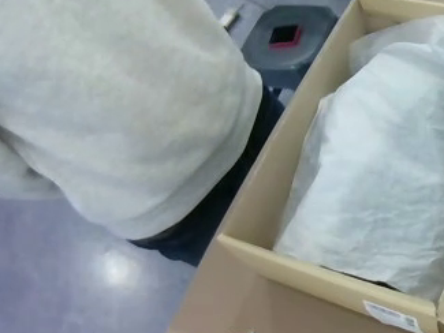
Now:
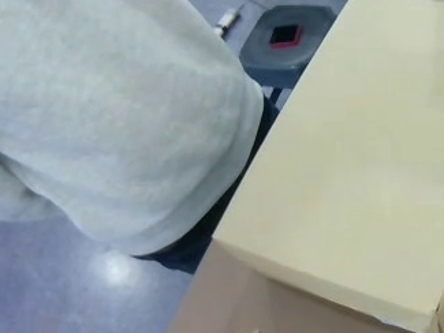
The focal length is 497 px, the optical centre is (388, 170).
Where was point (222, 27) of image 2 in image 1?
[223, 25]
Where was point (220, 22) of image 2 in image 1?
[220, 22]
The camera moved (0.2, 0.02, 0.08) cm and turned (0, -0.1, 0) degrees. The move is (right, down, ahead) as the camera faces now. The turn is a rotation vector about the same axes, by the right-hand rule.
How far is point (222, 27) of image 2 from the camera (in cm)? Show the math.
Match in image 1: (223, 25)
Lens distortion: too large to triangulate
Estimated depth ≈ 207.1 cm
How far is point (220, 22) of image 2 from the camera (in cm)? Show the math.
Match in image 1: (220, 22)
Lens distortion: too large to triangulate
Estimated depth ≈ 209.0 cm
